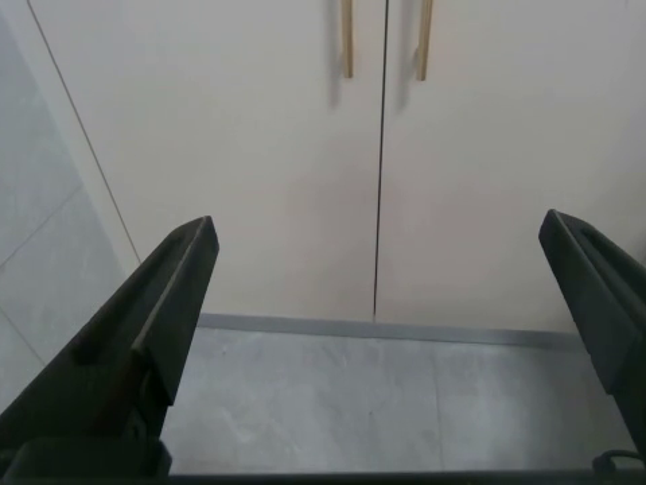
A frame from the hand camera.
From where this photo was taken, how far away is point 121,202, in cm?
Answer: 67 centimeters
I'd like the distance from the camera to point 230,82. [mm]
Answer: 534 millimeters
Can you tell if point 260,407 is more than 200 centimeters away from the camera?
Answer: No
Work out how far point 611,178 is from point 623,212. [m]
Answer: 0.06 meters
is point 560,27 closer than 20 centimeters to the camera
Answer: No
